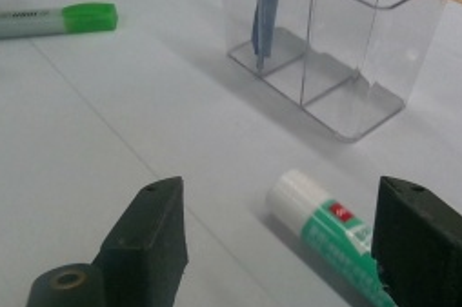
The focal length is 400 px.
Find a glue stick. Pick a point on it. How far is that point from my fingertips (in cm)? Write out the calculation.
Where the fingertips would meet: at (276, 207), depth ~ 11.2 cm
Glue stick: at (333, 235), depth ~ 17.5 cm
Forward = object depth - fingertip depth = 17.5 - 11.2 = 6.3 cm
Right of the fingertips ~ 3.0 cm
Down from the fingertips ~ 1.6 cm
Straight-line distance = sqrt(forward**2 + right**2 + down**2) = sqrt(6.3**2 + 3.0**2 + 1.6**2) = 7.2 cm
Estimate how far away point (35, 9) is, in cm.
32.3
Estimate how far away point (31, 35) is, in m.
0.32
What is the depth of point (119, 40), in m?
0.32
